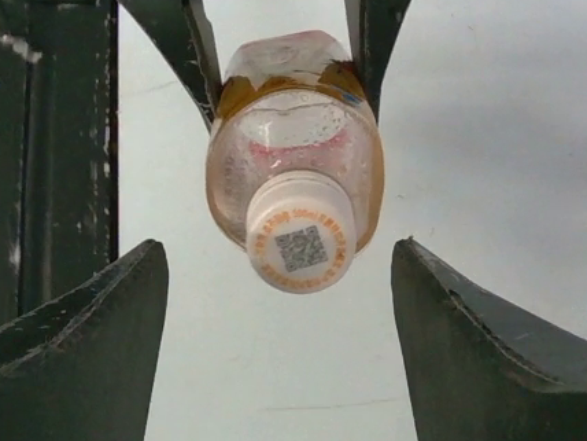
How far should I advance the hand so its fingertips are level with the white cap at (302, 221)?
0.9 centimeters.
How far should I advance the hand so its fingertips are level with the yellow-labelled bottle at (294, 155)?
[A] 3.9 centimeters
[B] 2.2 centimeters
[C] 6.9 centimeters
[A]
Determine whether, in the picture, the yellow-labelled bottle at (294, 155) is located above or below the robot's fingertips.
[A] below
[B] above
[B]
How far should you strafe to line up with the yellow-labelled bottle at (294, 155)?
0.5 centimeters right.
